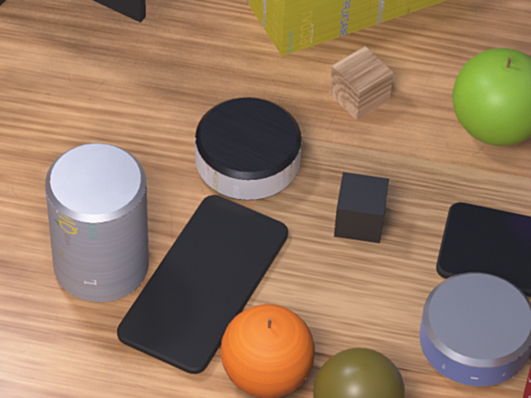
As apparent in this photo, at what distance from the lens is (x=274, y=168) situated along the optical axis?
4.928 ft

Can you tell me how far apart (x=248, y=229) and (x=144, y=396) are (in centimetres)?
16.7

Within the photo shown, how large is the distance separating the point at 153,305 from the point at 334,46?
31.2 centimetres

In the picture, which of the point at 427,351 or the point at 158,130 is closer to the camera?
the point at 427,351

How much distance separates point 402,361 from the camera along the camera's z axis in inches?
56.55

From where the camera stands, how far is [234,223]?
150.0 cm

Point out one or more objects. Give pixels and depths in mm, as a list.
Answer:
- phone [202, 283]: 1464 mm
- cube [361, 83]: 1559 mm

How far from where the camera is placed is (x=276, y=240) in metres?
1.49

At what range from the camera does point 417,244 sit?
4.933ft

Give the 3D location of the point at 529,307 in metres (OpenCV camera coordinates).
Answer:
(0.197, 0.081, 1.428)

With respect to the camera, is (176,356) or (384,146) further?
(384,146)

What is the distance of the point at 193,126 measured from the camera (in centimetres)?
157.3

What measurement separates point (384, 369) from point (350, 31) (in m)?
0.38

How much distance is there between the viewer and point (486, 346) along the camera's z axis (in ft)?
4.61

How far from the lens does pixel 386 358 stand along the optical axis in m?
1.37

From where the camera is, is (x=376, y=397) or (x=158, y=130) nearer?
(x=376, y=397)

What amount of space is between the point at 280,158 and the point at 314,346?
17.8cm

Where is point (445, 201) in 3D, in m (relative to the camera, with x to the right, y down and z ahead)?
(0.144, 0.002, 1.530)
